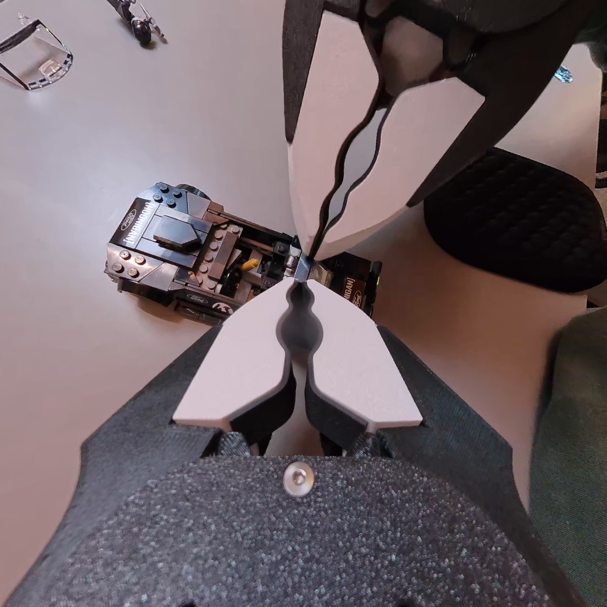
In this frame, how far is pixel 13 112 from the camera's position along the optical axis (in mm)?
182

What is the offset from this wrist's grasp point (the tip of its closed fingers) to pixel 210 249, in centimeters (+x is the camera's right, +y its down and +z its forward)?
(-5.6, -2.4, 1.4)

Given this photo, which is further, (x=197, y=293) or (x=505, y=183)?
(x=505, y=183)

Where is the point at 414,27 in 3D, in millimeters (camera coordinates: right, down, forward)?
(41, -102, 94)

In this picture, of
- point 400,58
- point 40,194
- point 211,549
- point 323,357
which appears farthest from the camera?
point 40,194

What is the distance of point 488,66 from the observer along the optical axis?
0.272 ft

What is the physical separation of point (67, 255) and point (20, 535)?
150 millimetres

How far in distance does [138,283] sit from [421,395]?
0.490 ft

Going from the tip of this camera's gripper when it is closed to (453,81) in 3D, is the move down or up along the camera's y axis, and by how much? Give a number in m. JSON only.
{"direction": "up", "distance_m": 0.066}

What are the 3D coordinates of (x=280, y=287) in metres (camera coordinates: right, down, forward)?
(-0.010, -0.007, 0.118)

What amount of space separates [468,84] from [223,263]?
0.134 m

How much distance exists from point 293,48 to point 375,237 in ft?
0.466

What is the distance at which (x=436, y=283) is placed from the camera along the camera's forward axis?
8.38 inches

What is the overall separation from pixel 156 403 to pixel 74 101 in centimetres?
25.9

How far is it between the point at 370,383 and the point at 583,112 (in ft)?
1.642

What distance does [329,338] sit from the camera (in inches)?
3.54

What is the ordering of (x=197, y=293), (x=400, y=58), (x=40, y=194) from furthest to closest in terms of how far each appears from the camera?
(x=40, y=194) → (x=197, y=293) → (x=400, y=58)

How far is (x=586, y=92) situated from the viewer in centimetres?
34.0

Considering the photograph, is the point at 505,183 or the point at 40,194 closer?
the point at 40,194

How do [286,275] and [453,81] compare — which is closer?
[453,81]

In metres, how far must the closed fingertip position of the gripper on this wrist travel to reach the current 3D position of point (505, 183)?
0.229

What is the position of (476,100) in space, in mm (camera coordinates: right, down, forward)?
(60, -70, 88)

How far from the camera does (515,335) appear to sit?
0.213 meters

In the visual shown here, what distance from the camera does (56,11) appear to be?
0.213 m

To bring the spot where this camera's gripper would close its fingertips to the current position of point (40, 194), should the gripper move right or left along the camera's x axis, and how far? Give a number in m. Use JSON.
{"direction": "left", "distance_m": 0.175}

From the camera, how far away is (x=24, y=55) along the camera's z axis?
0.637 feet

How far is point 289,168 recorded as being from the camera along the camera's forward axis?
118mm
